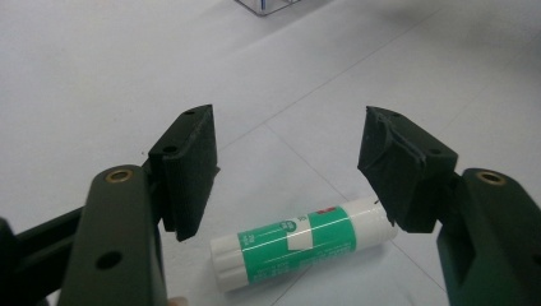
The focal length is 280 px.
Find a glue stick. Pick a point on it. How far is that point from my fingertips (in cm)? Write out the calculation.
Where the fingertips would meet: pixel (282, 141), depth ≈ 10.8 cm
Glue stick: pixel (304, 240), depth ≈ 13.5 cm
Forward = object depth - fingertip depth = 13.5 - 10.8 = 2.7 cm
Right of the fingertips ≈ 1.2 cm
Down from the fingertips ≈ 4.7 cm
Total distance = √(forward² + right² + down²) = √(2.7² + 1.2² + 4.7²) = 5.6 cm
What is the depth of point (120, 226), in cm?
6.0
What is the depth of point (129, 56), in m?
0.238
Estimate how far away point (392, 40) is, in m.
0.273
